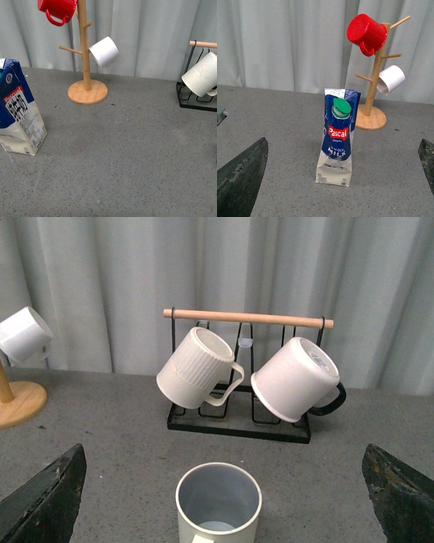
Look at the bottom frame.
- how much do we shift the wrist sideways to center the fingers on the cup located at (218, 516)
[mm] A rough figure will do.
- right: 25 millimetres
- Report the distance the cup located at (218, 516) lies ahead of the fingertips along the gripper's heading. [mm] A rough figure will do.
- 185 millimetres
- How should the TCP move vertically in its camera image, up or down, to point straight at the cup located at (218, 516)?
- down
